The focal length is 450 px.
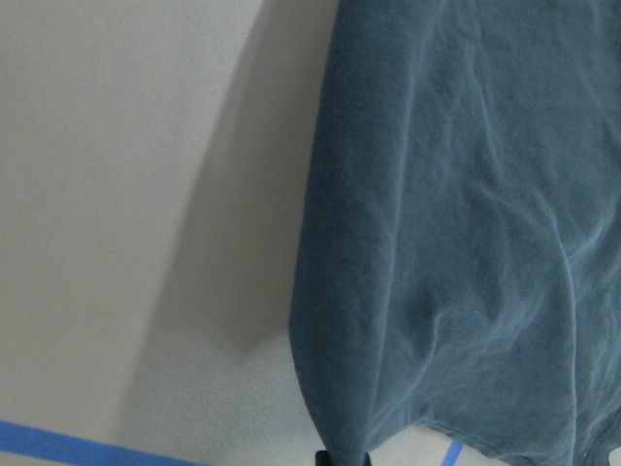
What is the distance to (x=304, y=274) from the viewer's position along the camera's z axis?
6.42 inches

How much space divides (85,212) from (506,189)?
189mm

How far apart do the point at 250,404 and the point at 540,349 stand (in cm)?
17.3

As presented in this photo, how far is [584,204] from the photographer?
0.255 m

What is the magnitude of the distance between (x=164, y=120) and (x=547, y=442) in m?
0.289

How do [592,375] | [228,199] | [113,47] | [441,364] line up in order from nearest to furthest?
1. [113,47]
2. [228,199]
3. [441,364]
4. [592,375]

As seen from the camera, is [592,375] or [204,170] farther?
[592,375]

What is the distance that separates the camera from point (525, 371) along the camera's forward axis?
0.258 metres

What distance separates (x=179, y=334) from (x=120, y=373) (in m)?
0.024

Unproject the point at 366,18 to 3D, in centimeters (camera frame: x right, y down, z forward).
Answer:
(2.1, -8.3, 17.2)

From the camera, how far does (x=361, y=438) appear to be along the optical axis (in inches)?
5.95

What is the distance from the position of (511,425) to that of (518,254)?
0.358 ft

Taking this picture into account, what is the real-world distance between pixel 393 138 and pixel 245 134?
0.056 meters

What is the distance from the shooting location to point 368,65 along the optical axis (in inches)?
6.71

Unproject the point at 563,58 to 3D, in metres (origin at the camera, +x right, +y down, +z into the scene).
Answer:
(0.133, -0.094, 0.238)

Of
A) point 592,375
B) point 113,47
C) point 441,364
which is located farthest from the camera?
point 592,375

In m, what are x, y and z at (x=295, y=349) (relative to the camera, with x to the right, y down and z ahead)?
(-0.006, 0.041, 0.162)

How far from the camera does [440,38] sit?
0.645 feet

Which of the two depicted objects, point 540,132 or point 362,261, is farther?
point 540,132

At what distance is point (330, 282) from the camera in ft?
0.516

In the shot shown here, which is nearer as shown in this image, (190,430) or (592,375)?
(190,430)

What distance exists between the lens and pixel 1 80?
13.1 centimetres

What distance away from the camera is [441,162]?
0.679 ft
